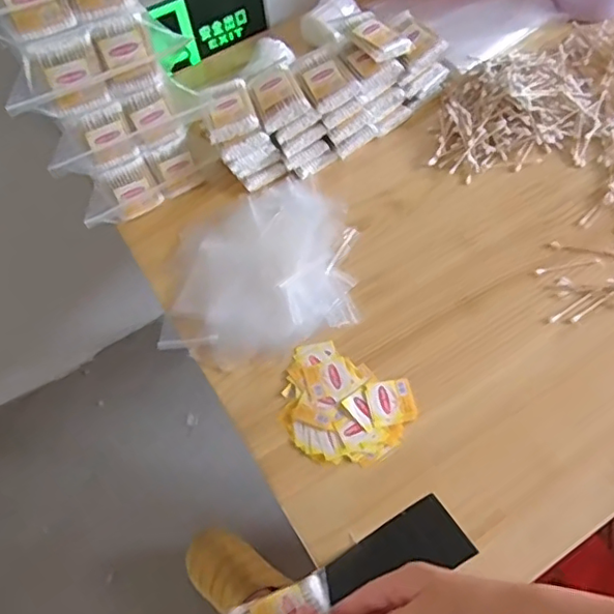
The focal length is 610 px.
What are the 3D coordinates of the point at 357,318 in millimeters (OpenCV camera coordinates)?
(54, 12, 651)

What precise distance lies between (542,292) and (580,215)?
0.373 feet

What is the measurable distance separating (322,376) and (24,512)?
0.752 meters

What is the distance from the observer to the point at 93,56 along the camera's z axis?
601mm

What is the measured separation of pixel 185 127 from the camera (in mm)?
714

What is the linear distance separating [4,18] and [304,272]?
36.0cm

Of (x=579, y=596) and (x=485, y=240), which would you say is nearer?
(x=579, y=596)

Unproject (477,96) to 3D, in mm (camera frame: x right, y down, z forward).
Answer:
(217, -267, 770)

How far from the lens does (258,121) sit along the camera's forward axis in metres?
0.699

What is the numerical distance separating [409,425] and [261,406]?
0.481ft

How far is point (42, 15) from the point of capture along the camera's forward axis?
1.861 feet

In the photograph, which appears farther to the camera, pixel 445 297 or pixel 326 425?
pixel 445 297

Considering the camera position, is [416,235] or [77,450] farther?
[77,450]

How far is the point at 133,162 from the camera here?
0.704 meters

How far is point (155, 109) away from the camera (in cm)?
67.1

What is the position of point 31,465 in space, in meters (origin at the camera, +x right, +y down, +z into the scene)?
(-0.501, 0.289, 1.147)

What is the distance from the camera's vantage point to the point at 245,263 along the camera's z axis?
26.76 inches

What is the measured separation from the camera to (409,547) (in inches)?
20.93

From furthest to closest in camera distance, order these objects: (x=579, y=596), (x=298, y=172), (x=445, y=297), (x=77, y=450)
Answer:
(x=77, y=450), (x=298, y=172), (x=445, y=297), (x=579, y=596)

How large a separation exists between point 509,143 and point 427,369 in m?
0.313

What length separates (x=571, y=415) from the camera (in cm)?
57.0

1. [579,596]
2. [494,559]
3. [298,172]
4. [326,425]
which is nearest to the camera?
[579,596]

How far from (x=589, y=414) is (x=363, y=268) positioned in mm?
273
